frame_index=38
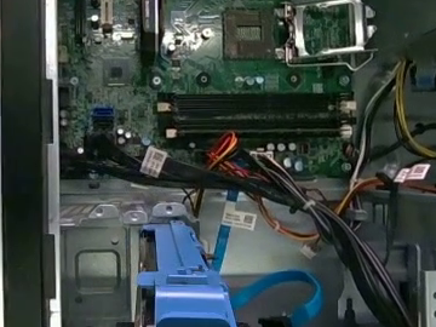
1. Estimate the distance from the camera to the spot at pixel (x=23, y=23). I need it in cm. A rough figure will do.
Around 22 centimeters.
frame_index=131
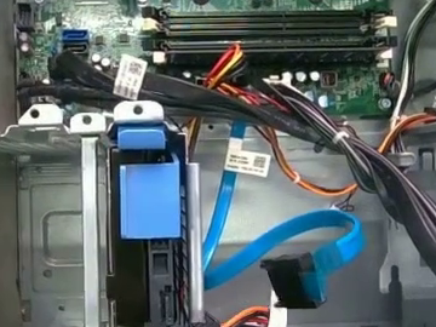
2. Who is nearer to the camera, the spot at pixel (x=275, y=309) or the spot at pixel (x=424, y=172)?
The spot at pixel (x=275, y=309), I think.
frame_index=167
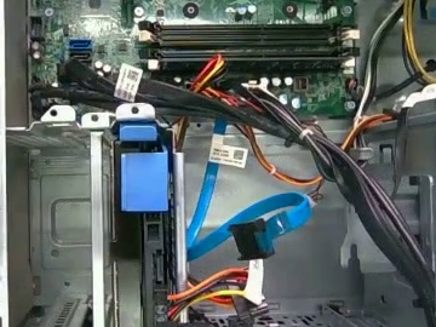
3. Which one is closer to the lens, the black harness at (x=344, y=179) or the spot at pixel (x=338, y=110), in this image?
The black harness at (x=344, y=179) is the nearer one.
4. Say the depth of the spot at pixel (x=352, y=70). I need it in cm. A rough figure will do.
Close to 38 centimeters.
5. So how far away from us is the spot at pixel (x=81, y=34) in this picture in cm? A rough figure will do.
Roughly 34 centimeters from the viewpoint.
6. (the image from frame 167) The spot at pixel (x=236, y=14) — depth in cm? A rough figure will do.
36 centimeters or so.
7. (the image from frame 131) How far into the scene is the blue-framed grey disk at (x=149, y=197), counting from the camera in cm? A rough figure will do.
Depth: 17 centimeters.
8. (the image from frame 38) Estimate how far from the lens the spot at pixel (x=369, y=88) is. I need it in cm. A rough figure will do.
Somewhere near 43 centimeters.
